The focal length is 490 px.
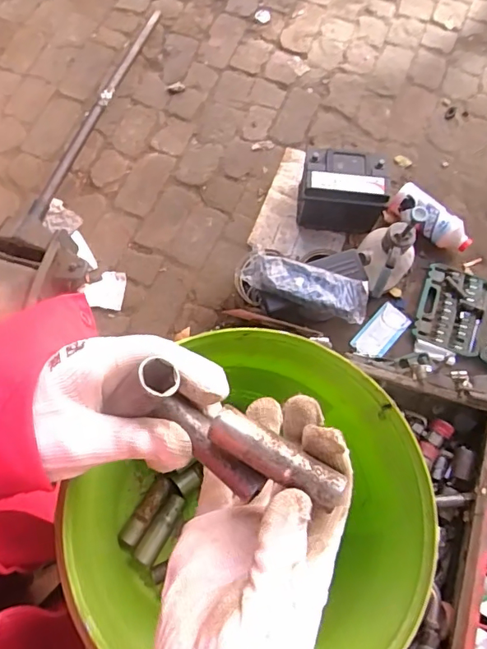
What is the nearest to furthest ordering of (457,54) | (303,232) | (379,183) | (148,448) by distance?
(148,448) → (379,183) → (303,232) → (457,54)

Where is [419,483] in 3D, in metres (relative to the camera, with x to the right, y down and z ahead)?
(0.130, 0.118, 0.366)

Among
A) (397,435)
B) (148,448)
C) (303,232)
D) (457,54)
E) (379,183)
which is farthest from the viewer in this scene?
(457,54)

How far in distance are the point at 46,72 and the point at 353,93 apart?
3.264 feet

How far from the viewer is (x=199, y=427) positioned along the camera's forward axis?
28.3 cm

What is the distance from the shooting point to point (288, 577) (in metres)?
0.235

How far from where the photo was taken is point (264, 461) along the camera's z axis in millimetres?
257

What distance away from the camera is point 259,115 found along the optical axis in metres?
1.574

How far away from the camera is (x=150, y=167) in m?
1.501

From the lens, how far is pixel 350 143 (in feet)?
4.973

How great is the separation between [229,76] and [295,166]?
0.393m

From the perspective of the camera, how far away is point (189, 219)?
1431 millimetres

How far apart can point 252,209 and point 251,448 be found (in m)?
1.294

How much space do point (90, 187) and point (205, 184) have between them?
34.4cm

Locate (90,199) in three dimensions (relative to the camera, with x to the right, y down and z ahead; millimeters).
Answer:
(-452, -372, 1460)

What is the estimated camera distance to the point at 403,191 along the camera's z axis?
1401mm

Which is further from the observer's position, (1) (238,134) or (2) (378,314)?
(1) (238,134)

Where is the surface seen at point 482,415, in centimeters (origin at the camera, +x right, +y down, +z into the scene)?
(30.9, 11.7, 63.7)

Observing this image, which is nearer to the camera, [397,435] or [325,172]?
[397,435]

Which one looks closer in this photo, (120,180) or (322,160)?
(322,160)

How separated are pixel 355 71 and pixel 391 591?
5.309 ft

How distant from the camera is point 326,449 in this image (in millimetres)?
255

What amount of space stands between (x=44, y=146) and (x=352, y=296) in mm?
1082
